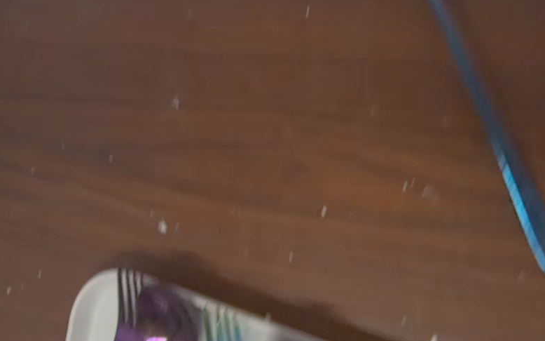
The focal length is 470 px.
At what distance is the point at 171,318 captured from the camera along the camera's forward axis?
0.798ft

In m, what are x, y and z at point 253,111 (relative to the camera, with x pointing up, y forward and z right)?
(0.028, 0.253, -0.010)

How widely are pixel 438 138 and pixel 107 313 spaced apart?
20.9 cm

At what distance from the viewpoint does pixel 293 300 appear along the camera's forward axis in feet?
0.78

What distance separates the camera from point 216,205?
0.26 meters

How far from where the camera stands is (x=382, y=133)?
226 millimetres

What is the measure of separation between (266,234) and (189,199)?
0.166 feet

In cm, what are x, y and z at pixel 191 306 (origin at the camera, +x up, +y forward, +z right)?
(-6.9, 25.1, -4.3)

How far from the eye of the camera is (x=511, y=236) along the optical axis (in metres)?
0.20

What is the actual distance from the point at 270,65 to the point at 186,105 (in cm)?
5.4

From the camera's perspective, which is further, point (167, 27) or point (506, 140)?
point (167, 27)

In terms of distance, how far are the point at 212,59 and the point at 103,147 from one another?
0.09m

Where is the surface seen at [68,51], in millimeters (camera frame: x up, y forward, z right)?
(70, 307, -130)

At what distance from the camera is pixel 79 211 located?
0.976ft

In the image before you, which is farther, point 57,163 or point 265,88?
point 57,163

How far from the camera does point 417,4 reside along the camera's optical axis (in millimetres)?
223

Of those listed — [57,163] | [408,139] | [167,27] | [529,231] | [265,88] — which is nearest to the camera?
[529,231]

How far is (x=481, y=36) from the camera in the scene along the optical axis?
0.693 feet

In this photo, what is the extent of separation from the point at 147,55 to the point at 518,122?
20.1 cm

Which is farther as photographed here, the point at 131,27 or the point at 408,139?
the point at 131,27

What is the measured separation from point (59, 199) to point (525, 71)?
272mm

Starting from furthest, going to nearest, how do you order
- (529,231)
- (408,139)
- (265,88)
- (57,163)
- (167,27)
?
1. (57,163)
2. (167,27)
3. (265,88)
4. (408,139)
5. (529,231)

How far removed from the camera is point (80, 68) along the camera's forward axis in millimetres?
302
